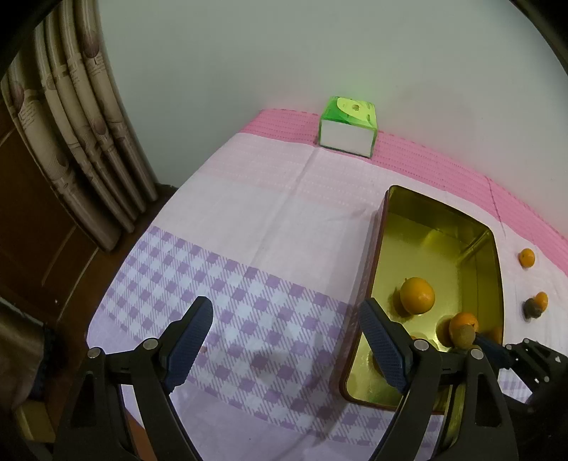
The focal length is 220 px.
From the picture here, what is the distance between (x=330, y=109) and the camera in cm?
32.8

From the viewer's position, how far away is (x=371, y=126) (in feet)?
0.98

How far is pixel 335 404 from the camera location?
0.504ft

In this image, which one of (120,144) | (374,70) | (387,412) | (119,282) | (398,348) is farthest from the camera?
(120,144)

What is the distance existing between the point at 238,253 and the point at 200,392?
15.6 cm

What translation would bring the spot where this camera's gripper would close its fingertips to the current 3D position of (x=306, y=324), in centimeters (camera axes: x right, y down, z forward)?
(2.1, 4.5, 6.6)

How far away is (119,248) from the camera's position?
861mm

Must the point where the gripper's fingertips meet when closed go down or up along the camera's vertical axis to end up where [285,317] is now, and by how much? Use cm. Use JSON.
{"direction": "down", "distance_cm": 3.9}

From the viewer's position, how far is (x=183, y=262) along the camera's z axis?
0.24 metres

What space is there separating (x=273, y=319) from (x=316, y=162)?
0.25 m

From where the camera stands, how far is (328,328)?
0.638 ft

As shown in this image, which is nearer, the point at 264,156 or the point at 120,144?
the point at 264,156

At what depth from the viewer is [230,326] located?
0.646 ft

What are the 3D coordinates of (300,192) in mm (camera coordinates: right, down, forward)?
(21, -65, 293)

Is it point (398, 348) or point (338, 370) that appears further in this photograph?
point (338, 370)

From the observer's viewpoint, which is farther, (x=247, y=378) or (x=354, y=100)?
(x=354, y=100)

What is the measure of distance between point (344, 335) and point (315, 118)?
16.91 inches

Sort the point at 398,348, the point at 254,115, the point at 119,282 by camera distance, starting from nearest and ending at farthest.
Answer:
the point at 398,348 < the point at 119,282 < the point at 254,115

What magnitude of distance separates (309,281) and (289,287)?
22mm

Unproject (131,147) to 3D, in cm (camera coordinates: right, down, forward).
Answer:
(-66.3, -40.1, 71.2)

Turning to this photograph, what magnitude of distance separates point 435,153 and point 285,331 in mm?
466

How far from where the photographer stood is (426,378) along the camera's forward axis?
0.05 m

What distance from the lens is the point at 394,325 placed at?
0.08 metres

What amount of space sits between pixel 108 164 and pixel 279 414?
100.0cm

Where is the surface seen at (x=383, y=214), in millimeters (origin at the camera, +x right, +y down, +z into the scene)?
(104, -27, 214)

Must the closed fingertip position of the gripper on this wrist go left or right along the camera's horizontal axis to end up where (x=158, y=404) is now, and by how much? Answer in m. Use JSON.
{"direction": "left", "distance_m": 0.036}

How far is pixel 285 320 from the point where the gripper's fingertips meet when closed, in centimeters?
8.1
